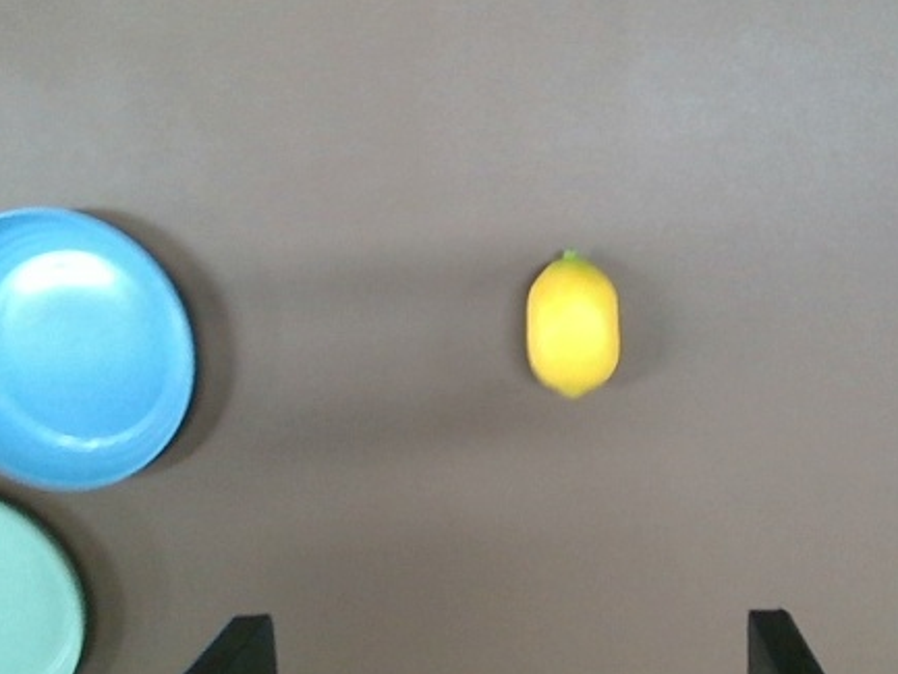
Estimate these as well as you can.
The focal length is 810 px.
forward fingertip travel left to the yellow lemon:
32.4 centimeters
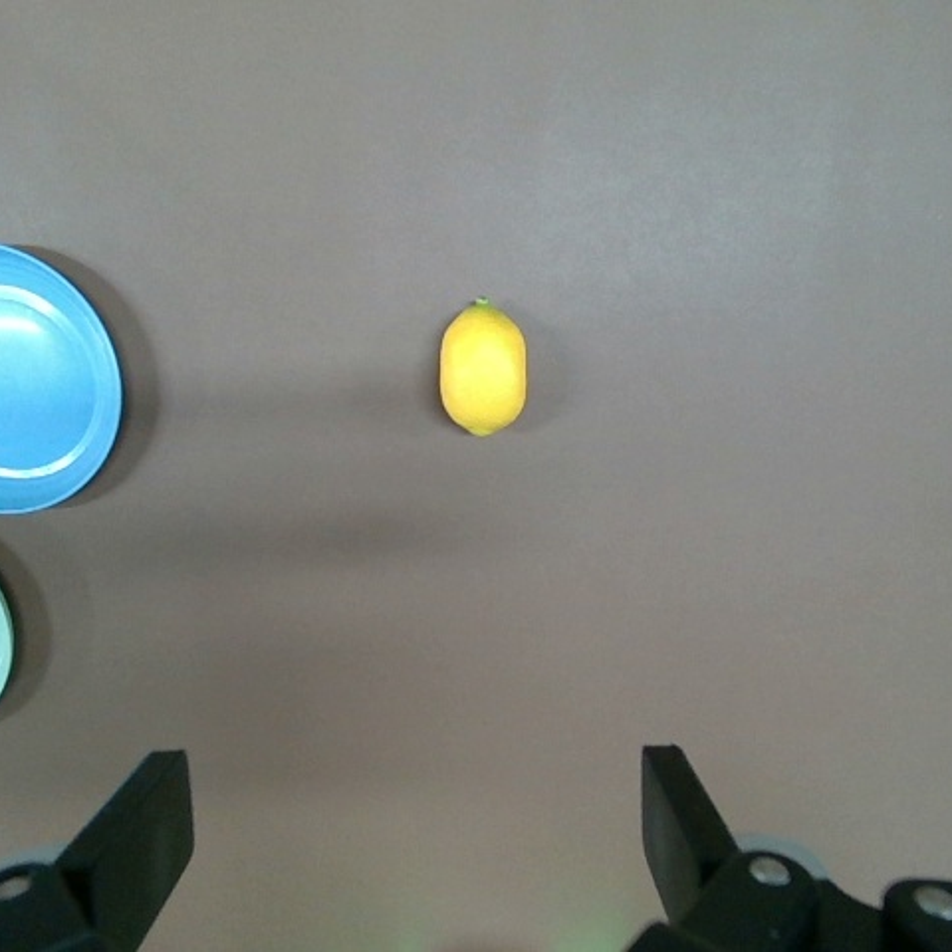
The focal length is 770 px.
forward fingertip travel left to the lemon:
34.3 centimeters
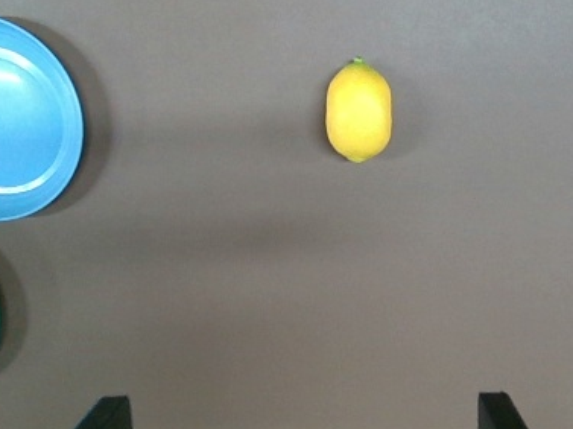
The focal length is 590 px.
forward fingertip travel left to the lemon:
34.5 centimeters
